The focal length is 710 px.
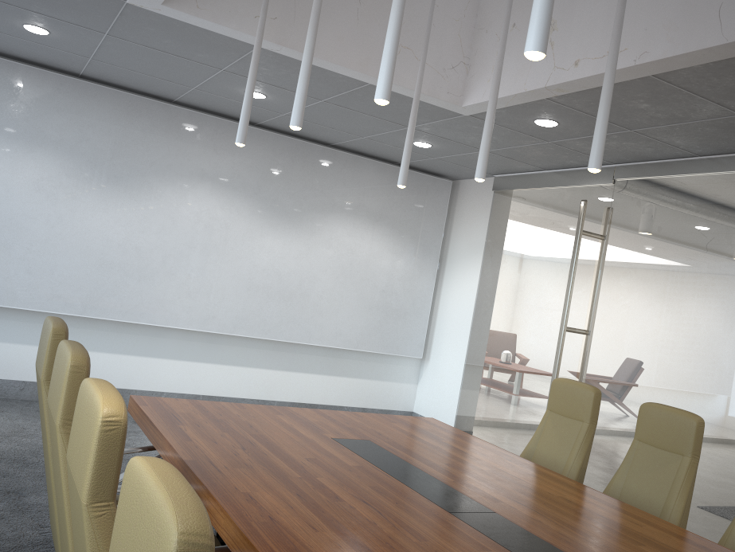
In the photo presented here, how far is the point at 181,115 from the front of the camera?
7925 mm

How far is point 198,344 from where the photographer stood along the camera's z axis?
841 cm

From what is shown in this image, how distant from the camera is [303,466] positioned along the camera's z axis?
11.4 feet

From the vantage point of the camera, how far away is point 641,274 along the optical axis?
22.5ft

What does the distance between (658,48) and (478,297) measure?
4.96 metres

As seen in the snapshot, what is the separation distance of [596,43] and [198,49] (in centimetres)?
313

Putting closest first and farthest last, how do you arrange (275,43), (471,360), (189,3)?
1. (189,3)
2. (275,43)
3. (471,360)

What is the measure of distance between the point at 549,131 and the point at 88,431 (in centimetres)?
547

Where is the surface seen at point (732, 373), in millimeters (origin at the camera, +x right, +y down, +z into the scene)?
(3036, 808, 5890)

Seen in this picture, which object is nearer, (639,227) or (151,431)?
(151,431)

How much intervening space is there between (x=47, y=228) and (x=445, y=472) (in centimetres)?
538

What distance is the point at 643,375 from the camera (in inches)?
262

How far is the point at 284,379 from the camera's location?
8961mm

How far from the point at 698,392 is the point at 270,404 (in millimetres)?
4966

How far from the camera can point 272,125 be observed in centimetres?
834

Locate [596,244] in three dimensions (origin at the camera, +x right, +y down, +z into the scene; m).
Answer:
(2.40, -0.33, 7.41)

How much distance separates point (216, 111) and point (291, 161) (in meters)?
1.06

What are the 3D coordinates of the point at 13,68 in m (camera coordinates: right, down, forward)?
(-3.58, -2.09, 7.10)

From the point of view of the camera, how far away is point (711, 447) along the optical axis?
595cm

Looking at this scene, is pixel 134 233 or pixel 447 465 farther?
pixel 134 233

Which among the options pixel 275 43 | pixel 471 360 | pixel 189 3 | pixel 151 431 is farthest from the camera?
pixel 471 360

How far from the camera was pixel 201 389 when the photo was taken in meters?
8.46
